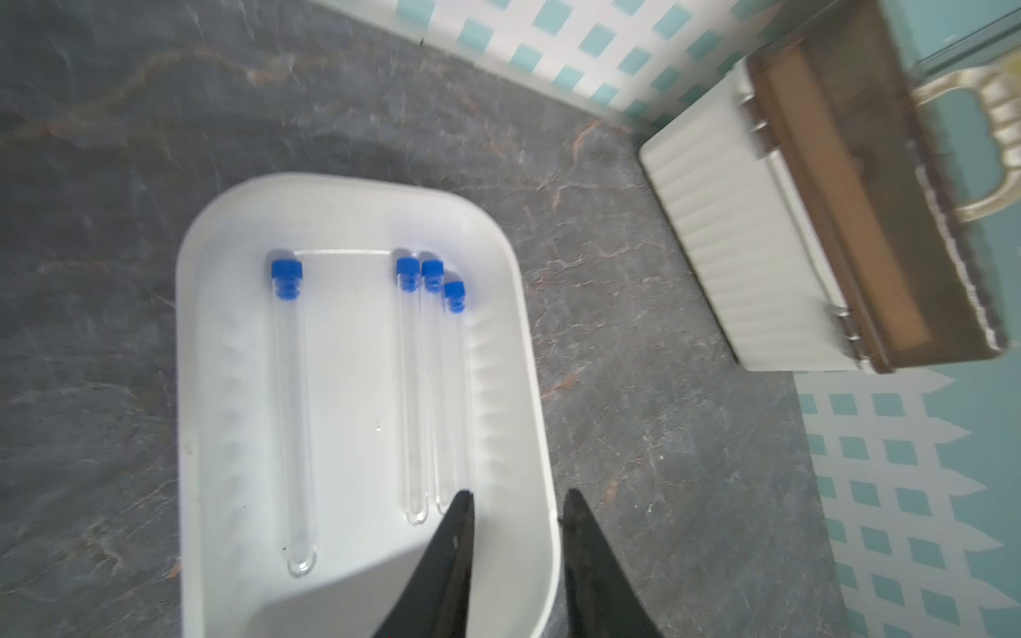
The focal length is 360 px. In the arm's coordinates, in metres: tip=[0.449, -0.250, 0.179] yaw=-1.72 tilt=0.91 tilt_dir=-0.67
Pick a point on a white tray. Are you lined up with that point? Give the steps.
White tray: at (354, 210)
Going straight down, the gripper lands at: (376, 460)
Error right in the picture: about -0.038 m
Error up in the picture: about 0.124 m
Picture right, in the arm's axes = (cos(yaw), sin(yaw)) = (cos(-1.72), sin(-1.72)) = (-0.149, -0.989)
Picture up, in the arm's axes = (-sin(yaw), cos(yaw)) = (0.989, -0.149)
Move = error right * picture right + error up * picture up = -0.038 * (-0.149, -0.989) + 0.124 * (0.989, -0.149) = (0.128, 0.019) m
Target = tip + move = (0.449, -0.250) + (0.128, 0.019) = (0.577, -0.231) m
Distance to move = sqrt(0.128^2 + 0.019^2) = 0.129 m
Lined up (within 0.02 m)? 0.129 >= 0.02, so no
